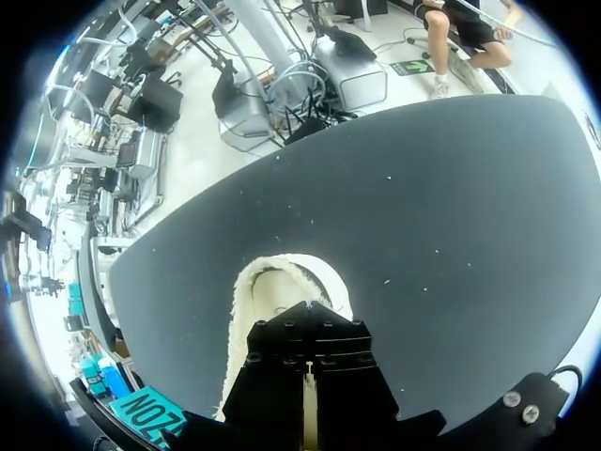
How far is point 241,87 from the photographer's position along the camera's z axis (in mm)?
692

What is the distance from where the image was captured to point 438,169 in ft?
0.436

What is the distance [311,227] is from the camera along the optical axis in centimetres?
15.8

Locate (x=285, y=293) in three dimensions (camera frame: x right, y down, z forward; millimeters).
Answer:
(-12, 37, 112)

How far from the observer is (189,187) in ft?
3.722

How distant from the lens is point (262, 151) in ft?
3.012

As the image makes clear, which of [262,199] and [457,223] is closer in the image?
[457,223]

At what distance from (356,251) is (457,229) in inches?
3.43

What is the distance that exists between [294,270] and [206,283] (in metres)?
0.126

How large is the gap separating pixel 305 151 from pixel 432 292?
0.158 m

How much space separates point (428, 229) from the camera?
13.2 cm

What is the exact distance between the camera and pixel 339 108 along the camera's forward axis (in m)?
0.798

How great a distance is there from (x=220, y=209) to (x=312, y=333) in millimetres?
153

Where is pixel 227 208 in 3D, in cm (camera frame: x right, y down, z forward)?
(-7.6, -2.1, 18.2)

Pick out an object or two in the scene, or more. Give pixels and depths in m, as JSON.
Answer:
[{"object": "shoe", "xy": [282, 280], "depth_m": 0.113}]

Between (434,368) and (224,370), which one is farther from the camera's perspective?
(224,370)

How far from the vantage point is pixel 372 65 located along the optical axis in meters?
0.577

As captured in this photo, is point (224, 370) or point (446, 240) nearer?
point (446, 240)
